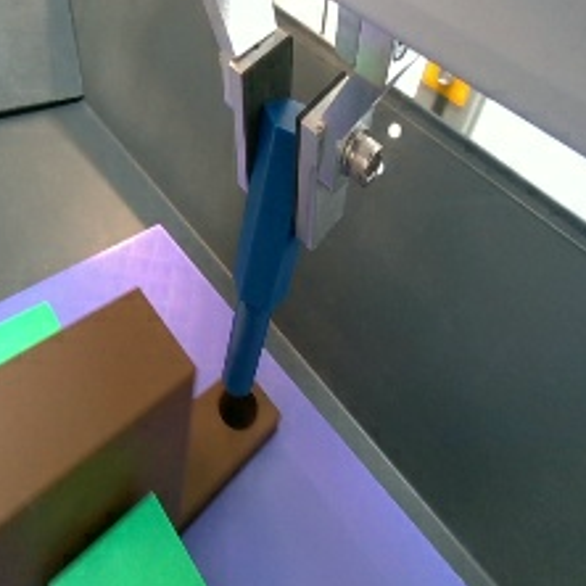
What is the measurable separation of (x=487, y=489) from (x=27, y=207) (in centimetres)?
36.5

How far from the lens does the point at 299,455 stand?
200 mm

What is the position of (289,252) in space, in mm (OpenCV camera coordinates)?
(-2, -12, 155)

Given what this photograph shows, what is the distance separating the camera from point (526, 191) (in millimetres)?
218

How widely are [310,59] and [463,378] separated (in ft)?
0.599

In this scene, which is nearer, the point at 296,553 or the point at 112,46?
the point at 296,553

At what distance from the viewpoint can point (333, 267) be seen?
0.287 m

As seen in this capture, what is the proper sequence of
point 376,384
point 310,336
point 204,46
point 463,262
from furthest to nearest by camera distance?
point 204,46 → point 310,336 → point 376,384 → point 463,262

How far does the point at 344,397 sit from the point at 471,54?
9.46 inches

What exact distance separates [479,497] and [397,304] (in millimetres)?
97

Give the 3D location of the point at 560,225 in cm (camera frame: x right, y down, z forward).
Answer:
(13.4, -2.5, 21.2)

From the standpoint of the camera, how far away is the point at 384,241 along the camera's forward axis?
0.868ft

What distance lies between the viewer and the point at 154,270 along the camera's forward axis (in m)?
0.243

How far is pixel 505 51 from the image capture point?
63 millimetres

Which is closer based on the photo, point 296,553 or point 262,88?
point 262,88

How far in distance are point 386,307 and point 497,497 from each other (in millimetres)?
102

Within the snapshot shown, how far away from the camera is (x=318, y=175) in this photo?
0.398 ft

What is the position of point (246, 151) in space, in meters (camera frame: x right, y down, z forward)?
(-0.016, -0.036, 0.140)

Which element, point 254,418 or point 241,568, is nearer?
point 241,568

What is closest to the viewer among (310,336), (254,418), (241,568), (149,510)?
(149,510)

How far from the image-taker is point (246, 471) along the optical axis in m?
0.188

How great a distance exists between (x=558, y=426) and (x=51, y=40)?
499 mm

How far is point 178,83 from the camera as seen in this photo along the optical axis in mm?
347
